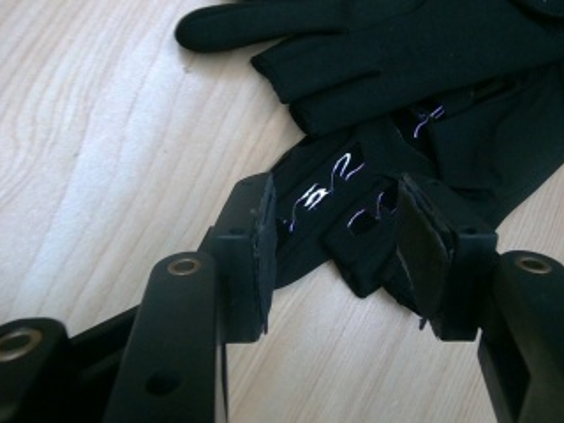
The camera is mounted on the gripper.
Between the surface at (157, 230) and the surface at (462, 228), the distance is 13.2 centimetres.
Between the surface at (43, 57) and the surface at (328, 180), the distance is 13.7 centimetres.
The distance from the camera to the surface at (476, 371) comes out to 17.8 centimetres.
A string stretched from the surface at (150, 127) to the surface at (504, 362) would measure 16.3 centimetres.
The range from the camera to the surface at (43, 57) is 17.6 centimetres.
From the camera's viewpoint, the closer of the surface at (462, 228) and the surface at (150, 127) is the surface at (462, 228).
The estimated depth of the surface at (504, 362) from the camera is 6.6 centimetres.
